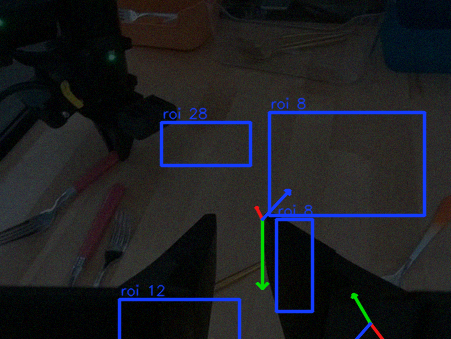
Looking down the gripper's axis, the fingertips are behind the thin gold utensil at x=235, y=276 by 14 cm.
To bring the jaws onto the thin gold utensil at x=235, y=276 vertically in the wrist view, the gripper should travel 14 cm down.
